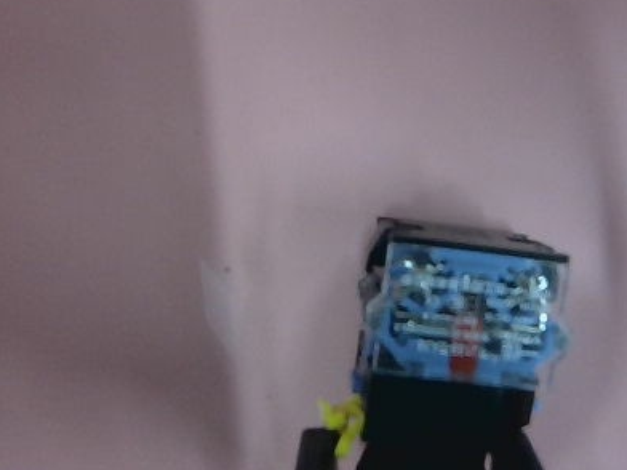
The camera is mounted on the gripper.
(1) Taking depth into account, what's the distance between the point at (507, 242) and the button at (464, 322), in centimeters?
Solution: Roughly 2 cm.
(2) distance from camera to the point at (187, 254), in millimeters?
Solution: 160 mm.
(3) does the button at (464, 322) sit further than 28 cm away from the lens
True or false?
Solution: false
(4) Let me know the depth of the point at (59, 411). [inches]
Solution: Around 7 in.
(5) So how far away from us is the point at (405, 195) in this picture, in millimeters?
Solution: 158 mm.
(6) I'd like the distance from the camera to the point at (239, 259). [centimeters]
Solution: It's about 16 cm away.
